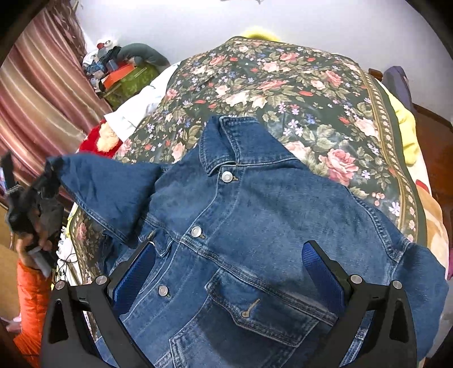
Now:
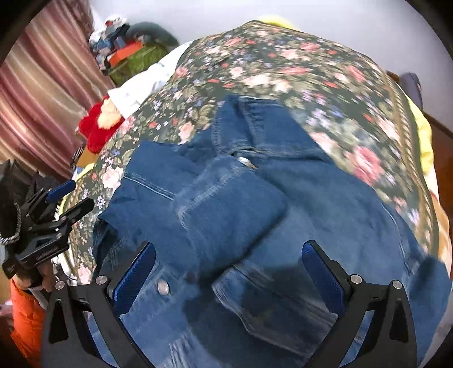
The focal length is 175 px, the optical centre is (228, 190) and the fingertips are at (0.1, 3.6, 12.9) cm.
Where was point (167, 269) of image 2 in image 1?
[166, 273]
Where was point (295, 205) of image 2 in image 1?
[273, 209]
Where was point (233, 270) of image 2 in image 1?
[221, 270]
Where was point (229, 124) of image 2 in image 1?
[212, 142]
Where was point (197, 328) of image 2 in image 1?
[193, 324]
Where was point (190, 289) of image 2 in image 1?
[187, 289]
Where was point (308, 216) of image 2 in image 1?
[285, 218]
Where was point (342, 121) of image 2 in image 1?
[316, 127]
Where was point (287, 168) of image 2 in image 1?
[264, 177]
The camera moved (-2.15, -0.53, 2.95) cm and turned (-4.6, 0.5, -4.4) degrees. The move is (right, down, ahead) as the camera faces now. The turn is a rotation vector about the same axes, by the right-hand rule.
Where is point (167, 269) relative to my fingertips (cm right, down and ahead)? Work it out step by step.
Match in image 1: (166, 273)
Lens distortion: too large to triangulate
Estimated depth ≈ 20.0 cm
Right of the camera ≈ -7.9 cm
Down from the camera ≈ 10.1 cm
From the fingertips = (right, down, depth) - fingertips = (-7.9, 10.1, 20.0) - (0.1, 3.6, 12.9) = (-8.0, 6.5, 7.1) cm
If I closed now, would that point be between the fingertips? no
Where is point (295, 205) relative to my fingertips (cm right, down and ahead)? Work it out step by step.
Match in image 1: (273, 209)
Lens distortion: too large to triangulate
Estimated depth ≈ 18.4 cm
Right of the camera ≈ 7.5 cm
Down from the camera ≈ 1.7 cm
From the fingertips = (right, down, depth) - fingertips = (7.5, 1.7, 18.4) - (0.1, 3.6, 12.9) = (7.4, -1.9, 5.5) cm
If I closed now, would that point be between the fingertips? no
